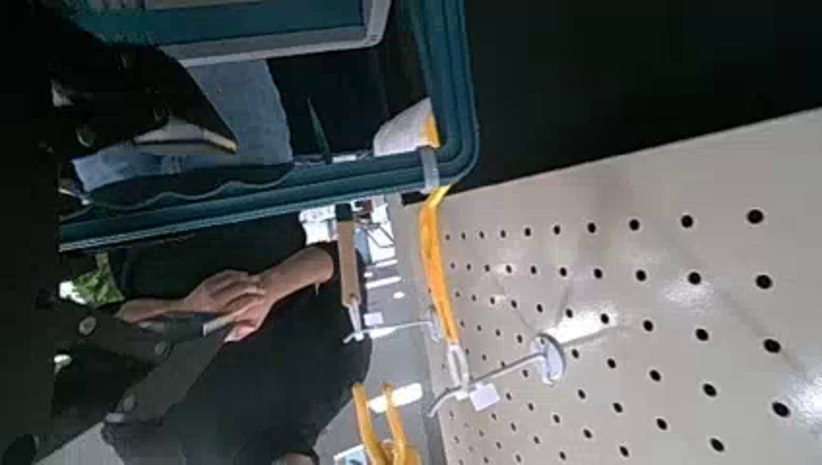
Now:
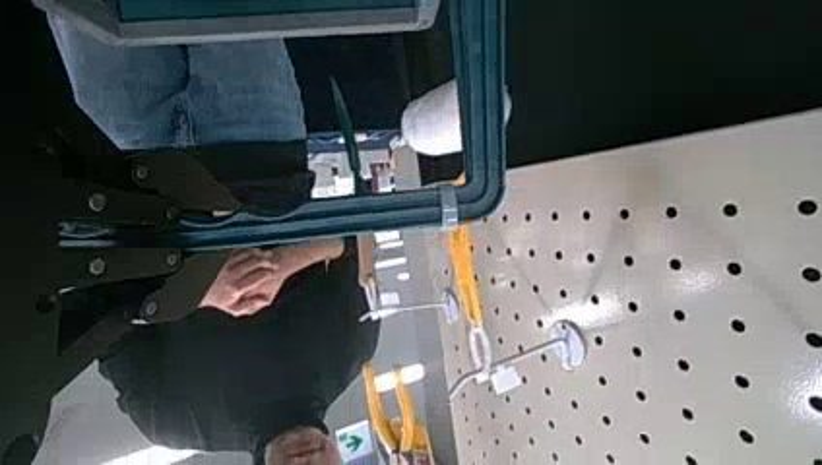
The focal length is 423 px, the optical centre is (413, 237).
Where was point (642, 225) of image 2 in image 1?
[608, 238]
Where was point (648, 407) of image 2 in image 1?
[625, 419]
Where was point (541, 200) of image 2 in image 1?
[514, 216]
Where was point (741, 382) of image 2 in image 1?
[709, 390]
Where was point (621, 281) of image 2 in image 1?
[592, 294]
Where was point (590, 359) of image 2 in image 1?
[568, 373]
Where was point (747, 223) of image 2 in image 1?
[703, 234]
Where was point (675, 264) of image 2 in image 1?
[641, 275]
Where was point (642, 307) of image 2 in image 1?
[613, 318]
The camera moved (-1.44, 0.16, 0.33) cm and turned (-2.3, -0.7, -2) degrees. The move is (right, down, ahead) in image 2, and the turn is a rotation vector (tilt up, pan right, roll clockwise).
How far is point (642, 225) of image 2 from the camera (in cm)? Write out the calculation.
Match in image 1: (608, 238)
Lens distortion: small
Corrected for the turn = (608, 238) rotated by (2.3, 0.7, 2) degrees = (615, 228)
Shift in x = 615 - 642 = -27 px
Pixels from centre = 615 - 413 = 202 px
Depth = (focal length × move right - pixels from centre × move ahead) / shift = (423 × (-1.44) - 202 × 0.33) / (-27) = (-609.12 - 66.66) / (-27) = -675.78 / (-27) = 25.0 cm
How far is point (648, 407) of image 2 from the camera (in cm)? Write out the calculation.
Match in image 1: (625, 419)
Lens distortion: small
Corrected for the turn = (625, 419) rotated by (2.3, 0.7, 2) degrees = (622, 407)
Shift in x = 622 - 648 = -26 px
Pixels from centre = 622 - 413 = 209 px
Depth = (focal length × move right - pixels from centre × move ahead) / shift = (423 × (-1.44) - 209 × 0.33) / (-26) = (-609.12 - 68.97) / (-26) = -678.09 / (-26) = 26.1 cm
